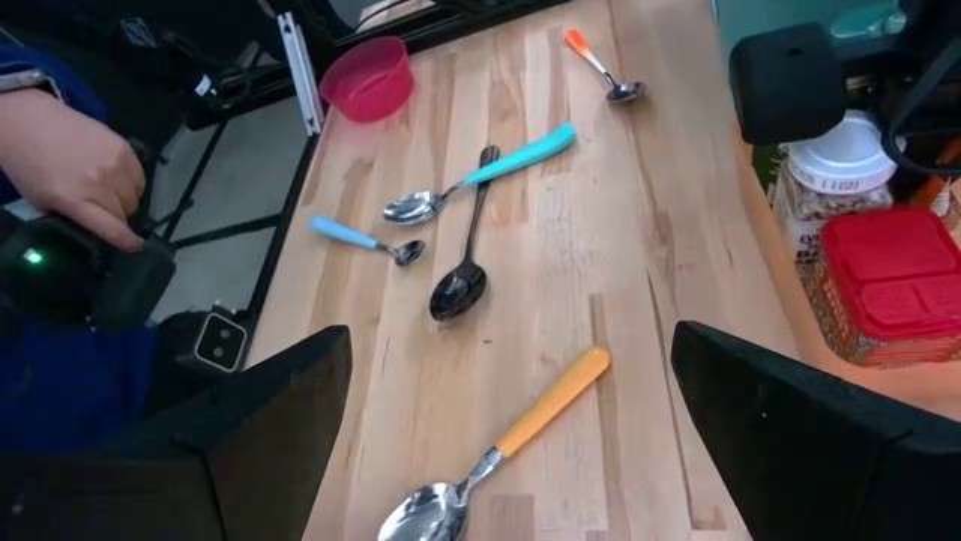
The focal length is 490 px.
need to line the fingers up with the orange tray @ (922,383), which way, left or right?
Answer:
Right
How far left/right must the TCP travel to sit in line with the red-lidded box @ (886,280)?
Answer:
Right: 17 centimetres
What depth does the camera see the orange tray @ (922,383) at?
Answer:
26 centimetres
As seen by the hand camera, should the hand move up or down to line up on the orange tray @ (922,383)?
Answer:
Down
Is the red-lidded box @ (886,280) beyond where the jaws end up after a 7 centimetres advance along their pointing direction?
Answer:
Yes
